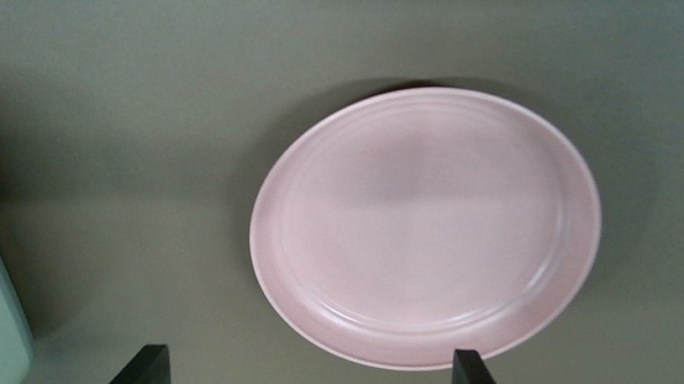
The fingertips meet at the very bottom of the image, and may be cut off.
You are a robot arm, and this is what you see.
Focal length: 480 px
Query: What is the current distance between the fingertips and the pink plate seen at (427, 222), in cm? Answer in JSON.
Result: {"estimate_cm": 15.2}
